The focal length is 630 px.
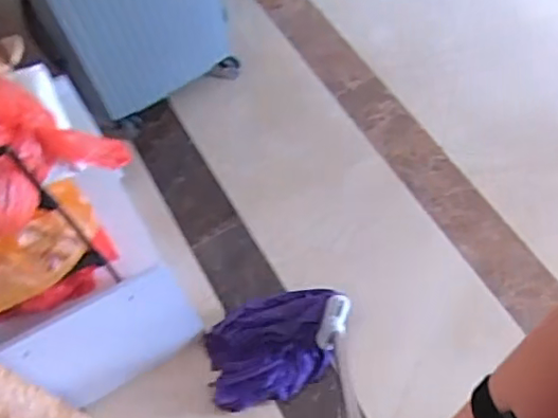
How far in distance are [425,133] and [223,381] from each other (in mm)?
881

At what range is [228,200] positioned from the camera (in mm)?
1696

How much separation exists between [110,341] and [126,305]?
10.4cm

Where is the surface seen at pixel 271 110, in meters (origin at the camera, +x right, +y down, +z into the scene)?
(-0.015, -0.286, 1.849)

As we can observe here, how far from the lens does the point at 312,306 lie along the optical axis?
139.4cm

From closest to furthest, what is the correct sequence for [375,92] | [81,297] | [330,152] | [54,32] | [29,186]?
[29,186] < [81,297] < [54,32] < [330,152] < [375,92]

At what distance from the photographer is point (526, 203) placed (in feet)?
5.406

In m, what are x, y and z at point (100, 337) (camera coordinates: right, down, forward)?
(-0.330, 0.242, 1.218)

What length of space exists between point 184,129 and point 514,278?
1001mm

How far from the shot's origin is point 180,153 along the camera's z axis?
183.0cm

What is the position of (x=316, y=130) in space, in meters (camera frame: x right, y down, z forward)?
(0.111, -0.222, 1.783)

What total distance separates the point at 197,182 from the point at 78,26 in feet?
1.552

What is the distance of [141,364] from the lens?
1.350m

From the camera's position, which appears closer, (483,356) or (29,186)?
(29,186)

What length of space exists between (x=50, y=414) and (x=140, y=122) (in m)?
0.881

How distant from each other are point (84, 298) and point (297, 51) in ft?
3.714

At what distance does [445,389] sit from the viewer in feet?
4.354

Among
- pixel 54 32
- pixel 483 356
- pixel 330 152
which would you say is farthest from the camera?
pixel 330 152

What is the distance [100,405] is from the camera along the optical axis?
1.363 metres

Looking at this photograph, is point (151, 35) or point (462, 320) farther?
point (151, 35)

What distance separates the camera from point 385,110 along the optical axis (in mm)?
1852

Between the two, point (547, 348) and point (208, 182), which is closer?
point (547, 348)

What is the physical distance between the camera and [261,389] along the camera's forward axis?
53.74 inches
